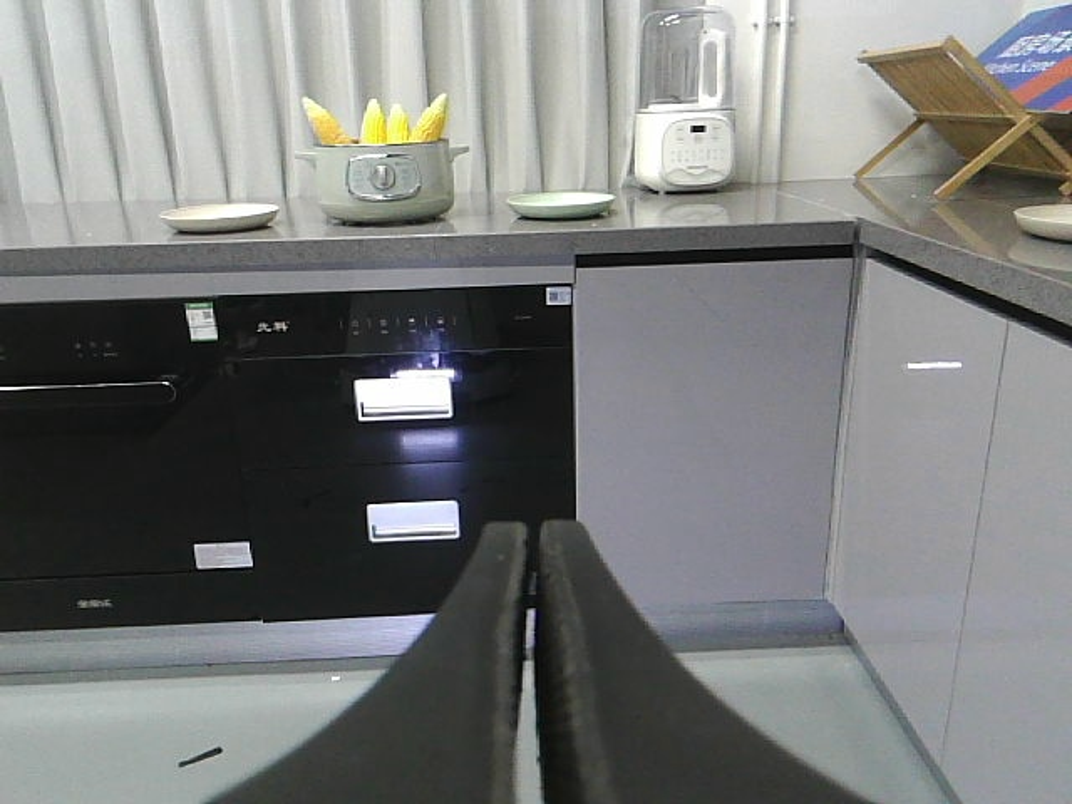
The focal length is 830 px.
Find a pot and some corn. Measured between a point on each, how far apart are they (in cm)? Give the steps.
Pot: pixel (365, 183), depth ~ 137.4 cm
Corn: pixel (432, 118), depth ~ 142.4 cm
Gap across the image ~ 16.2 cm
Depth gap = 142.4 - 137.4 = 5.0 cm
Straight-line distance = sqrt(gap across the image**2 + depth gap**2) = sqrt(16.2**2 + 5.0**2) = 17.0 cm
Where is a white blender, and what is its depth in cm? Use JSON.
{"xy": [682, 138], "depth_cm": 169.1}
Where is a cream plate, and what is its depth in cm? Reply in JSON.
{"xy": [210, 216], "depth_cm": 139.1}
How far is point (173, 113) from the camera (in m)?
1.850
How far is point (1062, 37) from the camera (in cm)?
157.5
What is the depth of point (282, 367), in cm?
139.3
